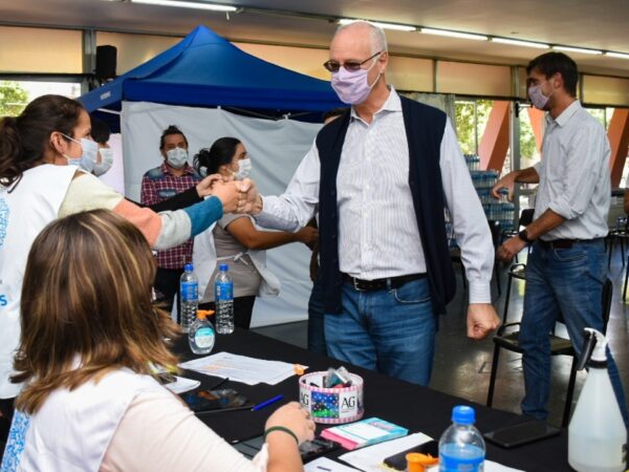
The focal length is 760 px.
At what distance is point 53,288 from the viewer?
115 cm

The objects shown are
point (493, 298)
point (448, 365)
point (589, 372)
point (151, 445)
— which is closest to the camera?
point (151, 445)

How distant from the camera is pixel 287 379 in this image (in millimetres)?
2073

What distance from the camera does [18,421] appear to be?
1.24 metres

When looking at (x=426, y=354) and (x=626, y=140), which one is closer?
(x=426, y=354)

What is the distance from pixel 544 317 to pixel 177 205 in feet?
5.65

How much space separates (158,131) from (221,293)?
2990mm

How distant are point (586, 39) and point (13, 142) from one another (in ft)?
35.1

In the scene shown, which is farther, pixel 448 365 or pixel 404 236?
pixel 448 365

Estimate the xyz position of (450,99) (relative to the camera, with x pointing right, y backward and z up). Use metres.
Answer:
(2.23, -12.46, 2.24)

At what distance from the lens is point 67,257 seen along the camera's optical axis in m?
1.15

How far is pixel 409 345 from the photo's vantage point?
2345mm

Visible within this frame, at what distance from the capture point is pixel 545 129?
3.54 m

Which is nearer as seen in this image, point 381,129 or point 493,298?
point 381,129

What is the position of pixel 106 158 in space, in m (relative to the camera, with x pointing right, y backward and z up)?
(-0.95, -3.49, 0.35)

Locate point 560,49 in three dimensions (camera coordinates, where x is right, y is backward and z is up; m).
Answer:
(3.86, -11.91, 2.92)

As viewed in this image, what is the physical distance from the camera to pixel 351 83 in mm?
2357

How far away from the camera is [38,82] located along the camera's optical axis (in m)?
9.00

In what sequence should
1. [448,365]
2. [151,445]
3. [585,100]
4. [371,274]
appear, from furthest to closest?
[585,100], [448,365], [371,274], [151,445]

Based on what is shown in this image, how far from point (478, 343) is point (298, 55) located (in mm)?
6458

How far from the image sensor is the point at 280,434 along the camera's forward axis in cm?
123

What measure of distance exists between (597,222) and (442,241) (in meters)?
1.29

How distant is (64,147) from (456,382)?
3181 millimetres
